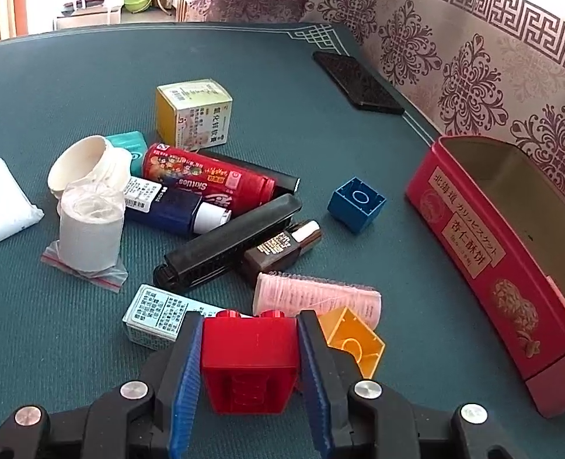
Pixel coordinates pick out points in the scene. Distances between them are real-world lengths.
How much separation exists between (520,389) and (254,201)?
0.784 feet

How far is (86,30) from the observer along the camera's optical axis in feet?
1.468

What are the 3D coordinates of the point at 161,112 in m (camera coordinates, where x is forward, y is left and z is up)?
(0.274, 0.098, 0.097)

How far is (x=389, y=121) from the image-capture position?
417 millimetres

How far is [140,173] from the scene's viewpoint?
9.53 inches

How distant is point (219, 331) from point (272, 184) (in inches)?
5.30

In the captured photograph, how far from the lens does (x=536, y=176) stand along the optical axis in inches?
13.18

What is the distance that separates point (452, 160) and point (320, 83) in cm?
24.6

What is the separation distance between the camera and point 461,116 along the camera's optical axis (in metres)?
0.410

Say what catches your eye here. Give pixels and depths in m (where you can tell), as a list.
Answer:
- yellow carton [194,115]: 0.264 m
- orange brick [349,348]
- black phone [358,89]: 0.442 m
- blue brick [358,202]: 0.261 m
- pale printed carton [159,316]: 0.163 m
- pink ridged cylinder [317,299]: 0.191 m

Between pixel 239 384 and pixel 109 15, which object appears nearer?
pixel 239 384

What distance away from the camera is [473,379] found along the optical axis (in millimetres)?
202

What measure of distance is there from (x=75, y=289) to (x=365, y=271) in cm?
18.8

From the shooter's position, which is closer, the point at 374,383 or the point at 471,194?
the point at 374,383

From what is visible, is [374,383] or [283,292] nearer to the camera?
[374,383]

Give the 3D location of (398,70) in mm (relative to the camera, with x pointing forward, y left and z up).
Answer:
(502, -186, 245)

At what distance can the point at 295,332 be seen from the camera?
11.6cm

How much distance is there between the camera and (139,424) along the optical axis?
7.0 centimetres
